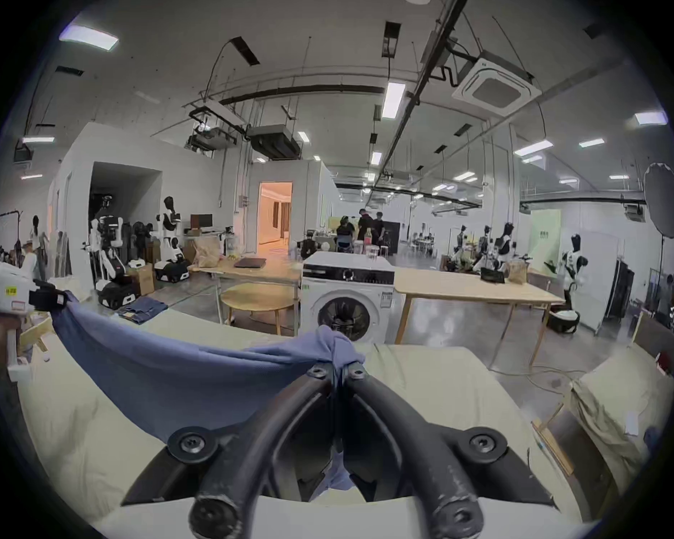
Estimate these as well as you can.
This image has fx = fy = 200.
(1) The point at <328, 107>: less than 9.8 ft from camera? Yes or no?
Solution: no
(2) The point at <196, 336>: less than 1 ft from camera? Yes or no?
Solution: no
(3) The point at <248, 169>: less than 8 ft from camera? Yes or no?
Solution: no
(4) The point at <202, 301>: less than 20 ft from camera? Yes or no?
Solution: yes
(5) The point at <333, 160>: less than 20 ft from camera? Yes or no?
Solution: no
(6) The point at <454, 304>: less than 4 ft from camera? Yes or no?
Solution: no
